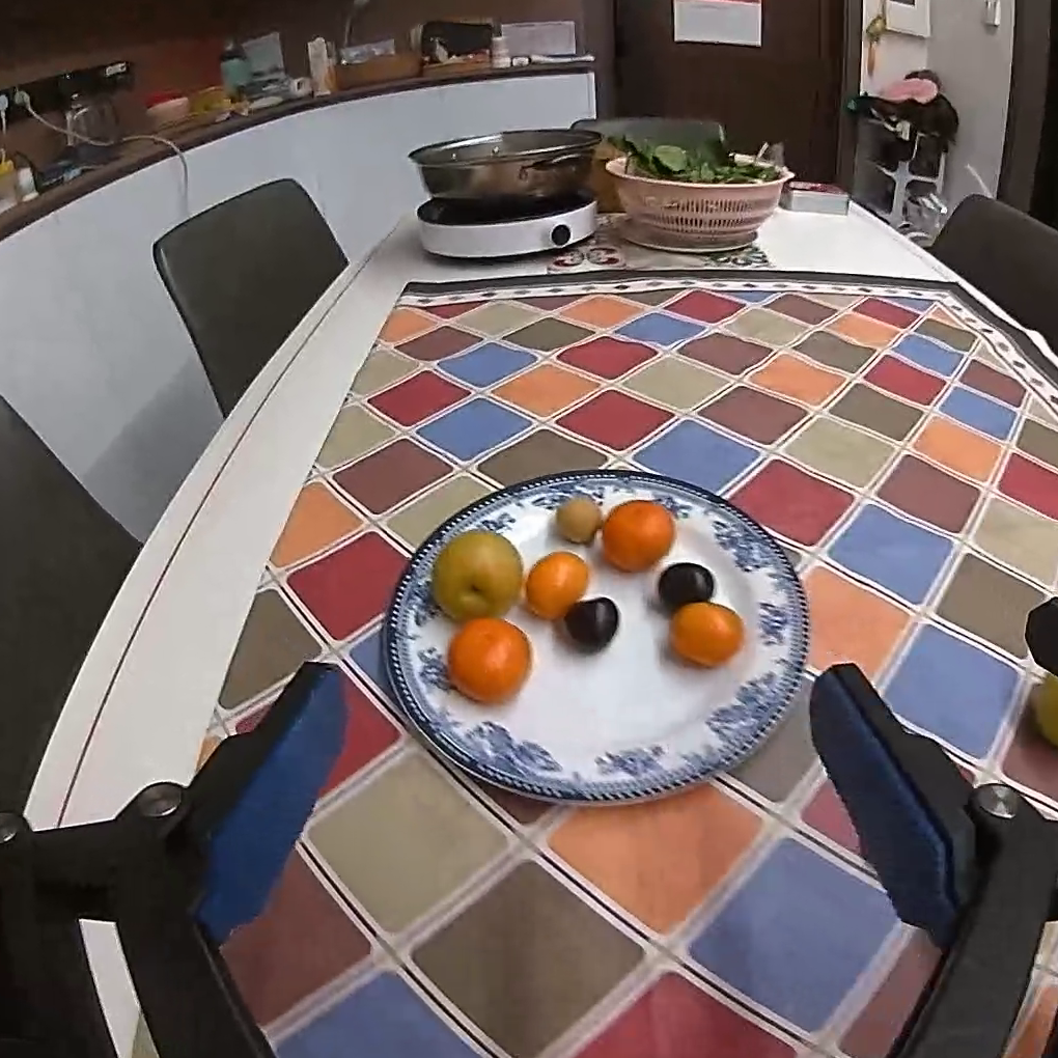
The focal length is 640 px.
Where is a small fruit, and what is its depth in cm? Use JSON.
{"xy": [491, 656], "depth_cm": 28.0}
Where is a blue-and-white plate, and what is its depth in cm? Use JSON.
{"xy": [623, 722], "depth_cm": 28.2}
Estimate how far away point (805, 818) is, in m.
0.239
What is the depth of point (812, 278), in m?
0.724
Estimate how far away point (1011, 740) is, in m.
0.251
